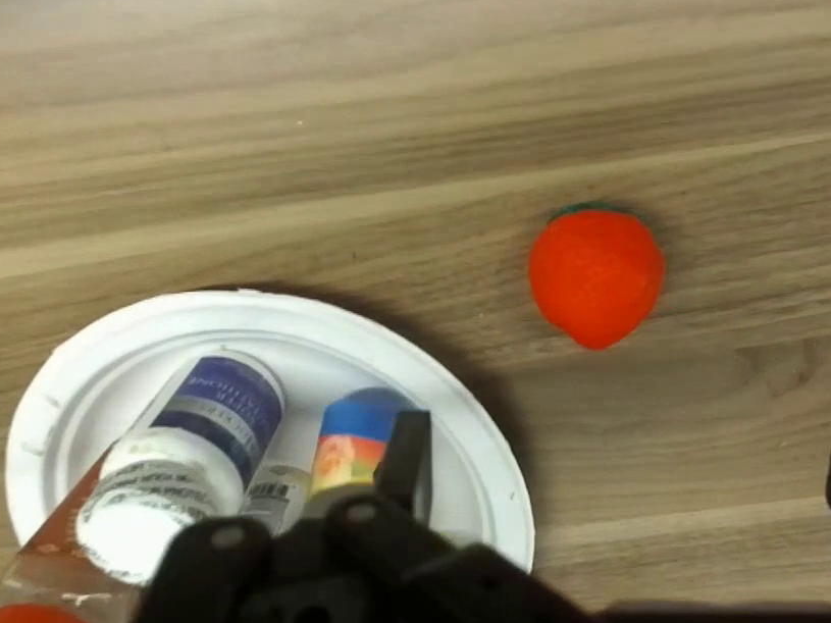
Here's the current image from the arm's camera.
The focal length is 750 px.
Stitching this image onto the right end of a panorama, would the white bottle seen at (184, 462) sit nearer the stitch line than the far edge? Yes.
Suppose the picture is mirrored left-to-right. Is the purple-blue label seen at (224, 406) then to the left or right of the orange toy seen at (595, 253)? Right.
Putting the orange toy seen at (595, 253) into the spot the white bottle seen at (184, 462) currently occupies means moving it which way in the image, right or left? Left.
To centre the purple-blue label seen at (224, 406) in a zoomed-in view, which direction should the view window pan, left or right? Left.
